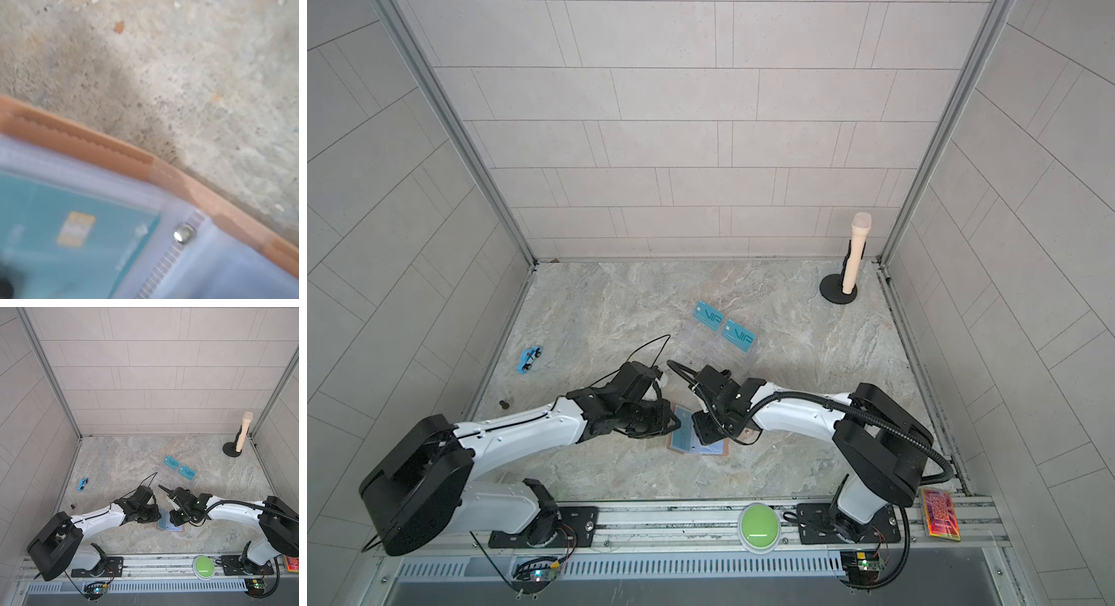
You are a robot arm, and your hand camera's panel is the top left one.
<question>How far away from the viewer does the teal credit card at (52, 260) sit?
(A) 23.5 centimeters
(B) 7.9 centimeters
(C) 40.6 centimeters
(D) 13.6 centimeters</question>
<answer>B</answer>
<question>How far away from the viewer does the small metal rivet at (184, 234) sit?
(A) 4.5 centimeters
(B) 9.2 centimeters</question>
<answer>B</answer>
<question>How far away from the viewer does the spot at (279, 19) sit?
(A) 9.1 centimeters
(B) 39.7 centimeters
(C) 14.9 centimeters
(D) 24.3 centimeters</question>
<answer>A</answer>
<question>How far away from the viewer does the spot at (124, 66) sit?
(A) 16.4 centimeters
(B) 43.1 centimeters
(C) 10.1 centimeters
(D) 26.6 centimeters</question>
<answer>C</answer>
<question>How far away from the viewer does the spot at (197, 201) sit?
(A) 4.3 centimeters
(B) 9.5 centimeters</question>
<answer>B</answer>
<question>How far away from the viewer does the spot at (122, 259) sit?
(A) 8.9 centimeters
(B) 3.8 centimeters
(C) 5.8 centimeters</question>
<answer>A</answer>
